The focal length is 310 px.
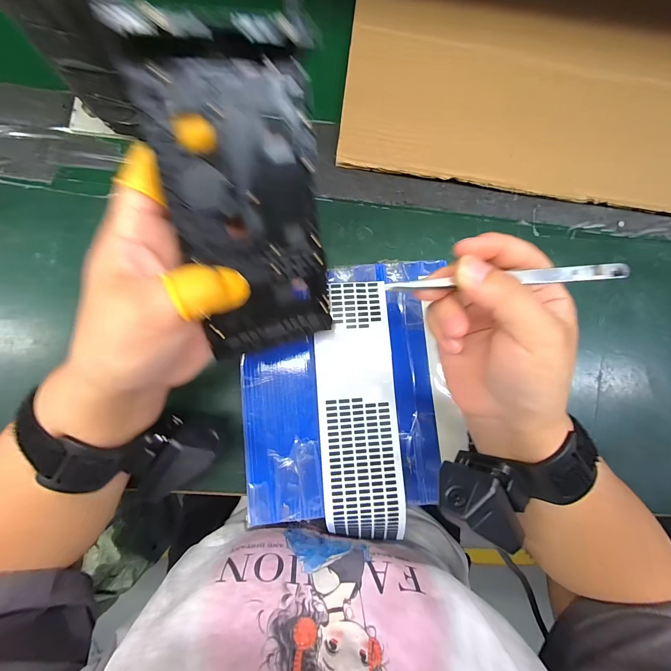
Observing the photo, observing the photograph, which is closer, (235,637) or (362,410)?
(235,637)

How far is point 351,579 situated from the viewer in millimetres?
208

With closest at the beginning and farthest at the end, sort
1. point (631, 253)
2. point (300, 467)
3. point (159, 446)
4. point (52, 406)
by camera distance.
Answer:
1. point (52, 406)
2. point (159, 446)
3. point (300, 467)
4. point (631, 253)

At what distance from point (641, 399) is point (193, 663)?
15.77 inches

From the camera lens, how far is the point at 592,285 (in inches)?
11.71

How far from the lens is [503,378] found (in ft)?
0.52

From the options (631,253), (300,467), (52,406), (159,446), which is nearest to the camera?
(52,406)

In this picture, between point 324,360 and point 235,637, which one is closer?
point 235,637

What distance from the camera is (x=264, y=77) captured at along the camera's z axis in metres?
0.14

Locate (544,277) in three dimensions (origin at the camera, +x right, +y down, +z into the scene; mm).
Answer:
(112, -31, 165)

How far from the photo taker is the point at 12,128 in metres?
0.28

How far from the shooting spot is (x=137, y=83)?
0.12 m

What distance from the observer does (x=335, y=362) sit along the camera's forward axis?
0.859 ft

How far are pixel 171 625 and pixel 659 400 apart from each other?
1.400 ft

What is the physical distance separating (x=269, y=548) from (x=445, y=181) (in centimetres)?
34.7

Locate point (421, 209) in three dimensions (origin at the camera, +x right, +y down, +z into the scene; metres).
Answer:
(0.082, -0.120, 0.293)

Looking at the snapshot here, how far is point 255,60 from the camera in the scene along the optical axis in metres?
0.14

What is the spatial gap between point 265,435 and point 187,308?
152 millimetres

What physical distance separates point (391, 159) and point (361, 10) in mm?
358

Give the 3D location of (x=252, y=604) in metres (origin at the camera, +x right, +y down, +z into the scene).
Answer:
(-0.050, 0.164, 0.187)

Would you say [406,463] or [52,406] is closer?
[52,406]

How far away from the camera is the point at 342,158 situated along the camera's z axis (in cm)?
28.2

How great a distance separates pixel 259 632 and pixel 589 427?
0.31 metres
